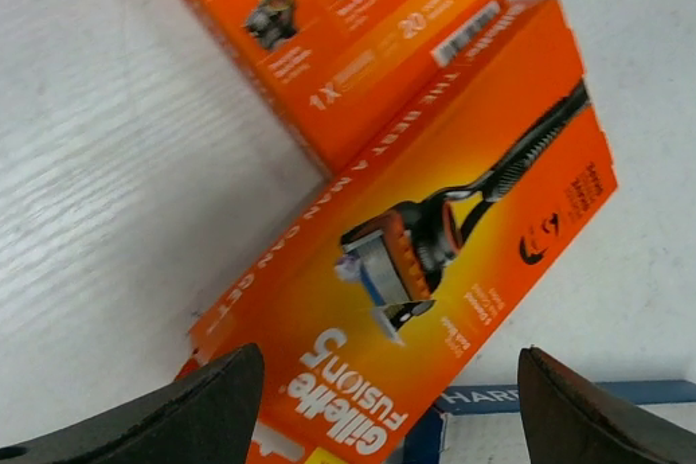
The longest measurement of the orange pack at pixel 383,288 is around 17.7 centimetres.
